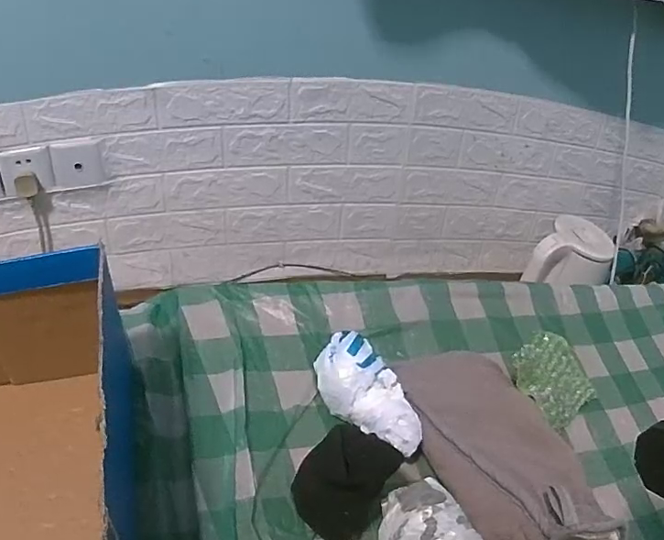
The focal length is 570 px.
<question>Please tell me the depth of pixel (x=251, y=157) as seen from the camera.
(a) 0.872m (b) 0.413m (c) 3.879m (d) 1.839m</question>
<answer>a</answer>
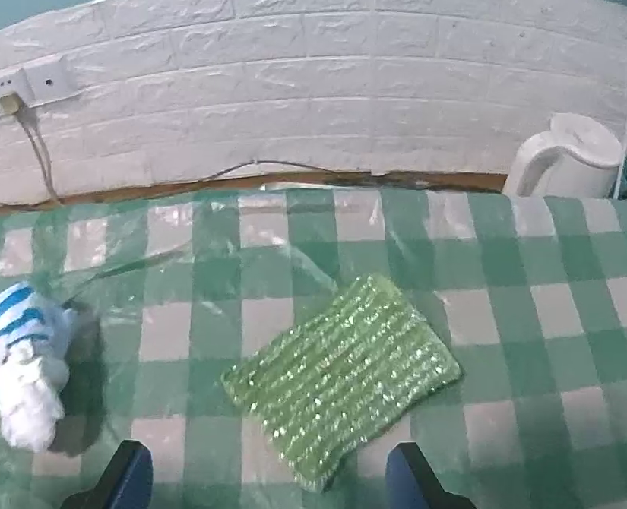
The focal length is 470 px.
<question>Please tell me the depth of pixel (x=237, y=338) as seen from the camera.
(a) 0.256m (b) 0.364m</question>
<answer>a</answer>
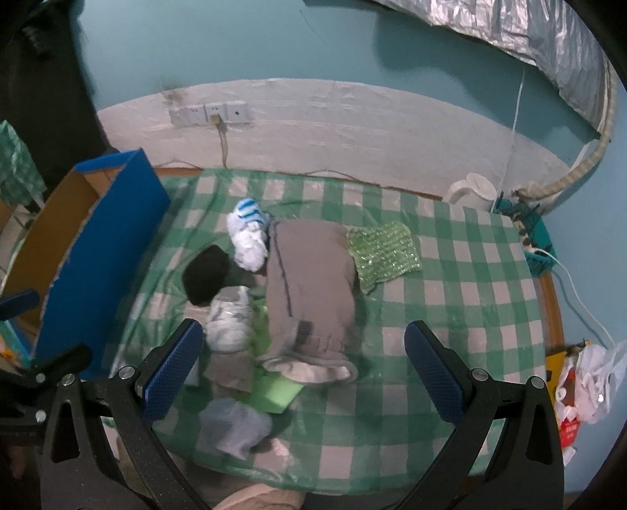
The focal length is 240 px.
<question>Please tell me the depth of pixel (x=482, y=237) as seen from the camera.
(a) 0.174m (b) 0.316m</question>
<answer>b</answer>
